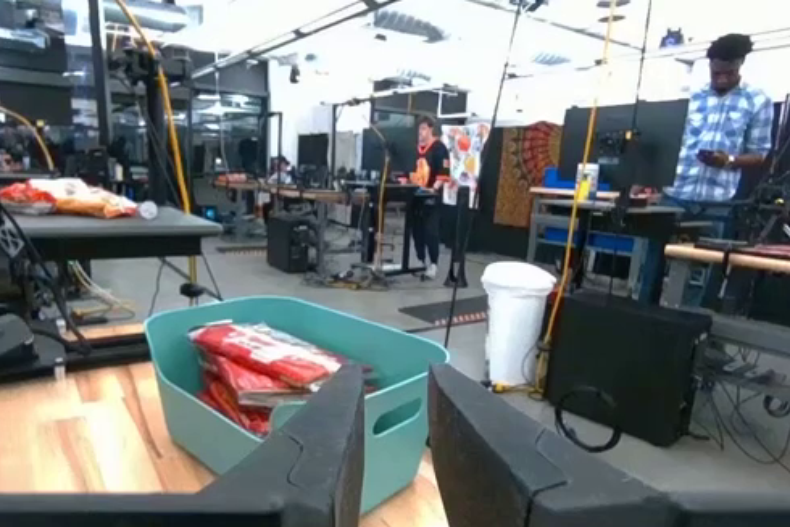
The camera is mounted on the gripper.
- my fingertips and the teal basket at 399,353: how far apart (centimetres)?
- around 41.0 centimetres
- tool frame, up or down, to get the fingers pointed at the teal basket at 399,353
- down
